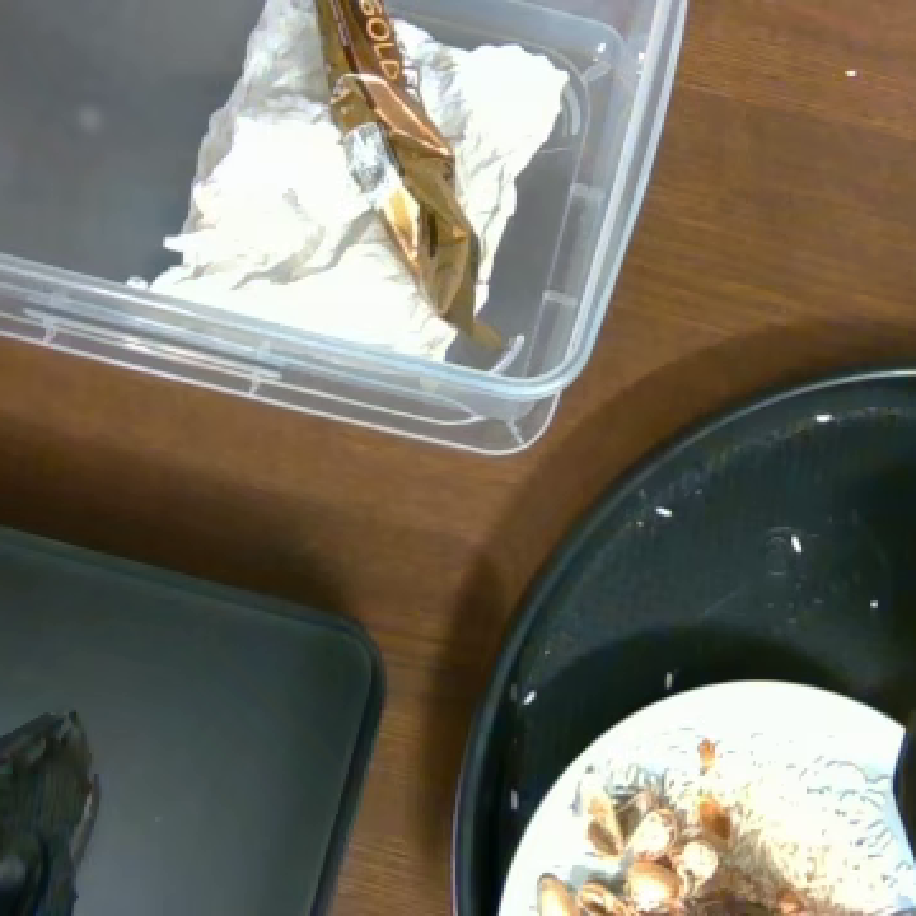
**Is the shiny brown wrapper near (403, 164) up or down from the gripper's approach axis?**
Up

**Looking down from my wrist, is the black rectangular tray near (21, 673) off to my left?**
Yes

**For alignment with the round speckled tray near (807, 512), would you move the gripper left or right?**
Right

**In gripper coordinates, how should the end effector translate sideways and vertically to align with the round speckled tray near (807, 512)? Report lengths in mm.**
Right: 120 mm and down: 89 mm

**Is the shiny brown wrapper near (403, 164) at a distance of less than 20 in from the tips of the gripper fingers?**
Yes

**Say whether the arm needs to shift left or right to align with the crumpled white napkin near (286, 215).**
Left

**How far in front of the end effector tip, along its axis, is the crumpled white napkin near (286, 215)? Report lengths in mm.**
250 mm

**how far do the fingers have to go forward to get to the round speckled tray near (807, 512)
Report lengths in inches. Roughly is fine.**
8 in

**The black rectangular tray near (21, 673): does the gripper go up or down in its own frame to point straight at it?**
Down

